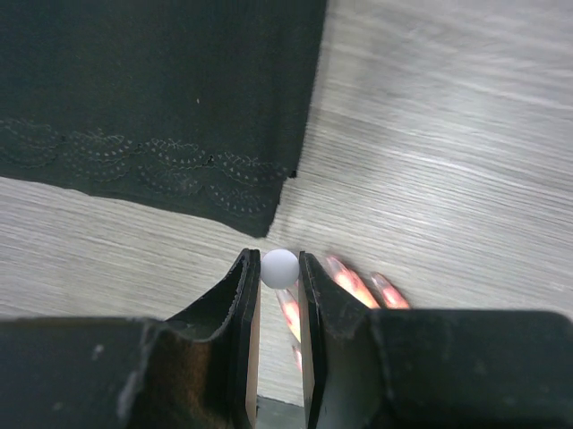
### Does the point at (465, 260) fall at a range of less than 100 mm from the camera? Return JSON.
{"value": false}

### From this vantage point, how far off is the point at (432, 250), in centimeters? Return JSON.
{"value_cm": 19.1}

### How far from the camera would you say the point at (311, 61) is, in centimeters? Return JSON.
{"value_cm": 14.0}

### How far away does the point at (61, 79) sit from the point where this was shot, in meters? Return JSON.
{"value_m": 0.155}

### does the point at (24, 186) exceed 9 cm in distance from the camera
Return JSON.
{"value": true}

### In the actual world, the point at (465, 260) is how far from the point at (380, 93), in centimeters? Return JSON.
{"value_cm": 10.4}

